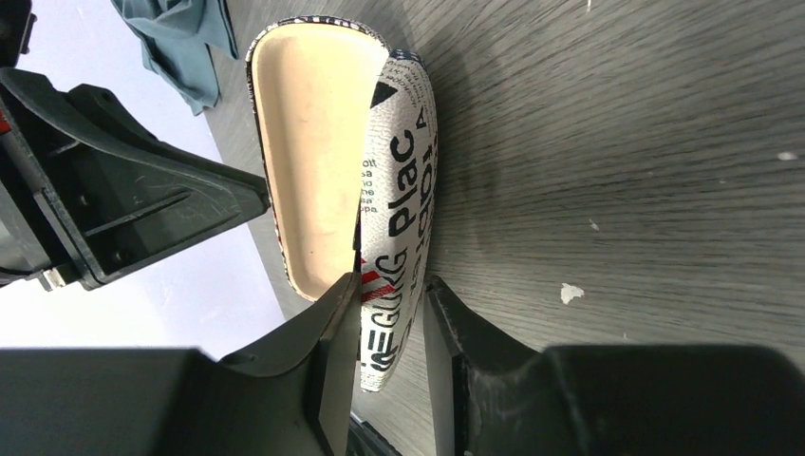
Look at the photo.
With respect to the gripper tips, the lateral displacement of the light blue cloth located at (177, 26) is 8 inches to the left.
Measured along the approach axis, the fingertips are short of the light blue cloth located at (177, 26) by 12 inches.
